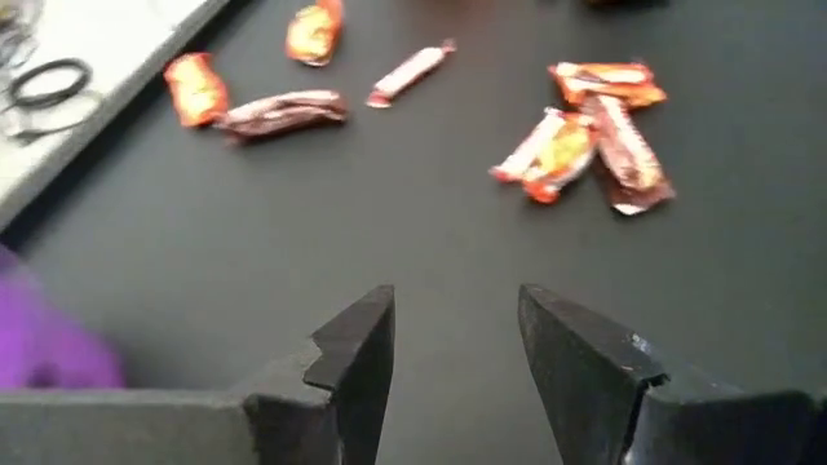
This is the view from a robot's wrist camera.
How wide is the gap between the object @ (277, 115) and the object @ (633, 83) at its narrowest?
Approximately 163 millimetres.

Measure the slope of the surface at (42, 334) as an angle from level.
Approximately 71°.

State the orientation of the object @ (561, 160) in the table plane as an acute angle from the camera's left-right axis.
Approximately 51°.

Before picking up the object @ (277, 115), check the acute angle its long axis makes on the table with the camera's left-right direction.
Approximately 12°.

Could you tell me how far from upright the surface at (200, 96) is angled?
Approximately 73°.

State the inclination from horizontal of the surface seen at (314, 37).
Approximately 23°.

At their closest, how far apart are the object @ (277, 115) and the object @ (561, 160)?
Approximately 147 millimetres.

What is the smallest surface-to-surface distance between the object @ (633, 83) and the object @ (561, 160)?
Approximately 15 millimetres.

